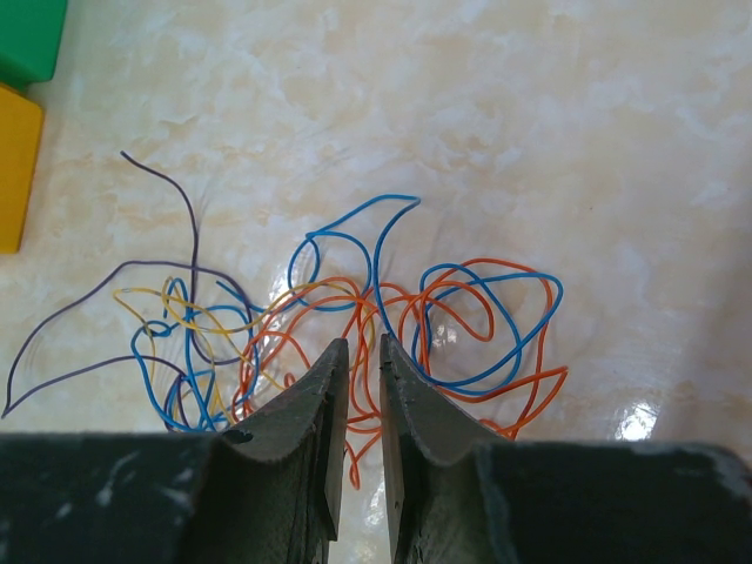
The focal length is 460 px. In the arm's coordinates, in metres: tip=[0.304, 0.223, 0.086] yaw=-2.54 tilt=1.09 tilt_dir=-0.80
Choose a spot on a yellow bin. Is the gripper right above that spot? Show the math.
Yellow bin: pixel (21, 118)
Spot straight below the gripper: (411, 357)
Offset right in the picture ≈ -0.248 m
Offset up in the picture ≈ 0.151 m
Picture right, in the arm's axes = (cos(yaw), sin(yaw)) = (cos(-2.54), sin(-2.54)) = (-0.824, -0.566)
Picture up, in the arm's axes = (-sin(yaw), cos(yaw)) = (0.566, -0.824)
Move = offset right × picture right + offset up × picture up = -0.248 × (-0.824, -0.566) + 0.151 × (0.566, -0.824) = (0.290, 0.016) m
Target = tip + move = (0.304, 0.223) + (0.290, 0.016) = (0.594, 0.239) m
Distance to move = √(0.290² + 0.016²) = 0.290 m
Lined up (within 0.02 m)? 0.290 ≥ 0.02, so no
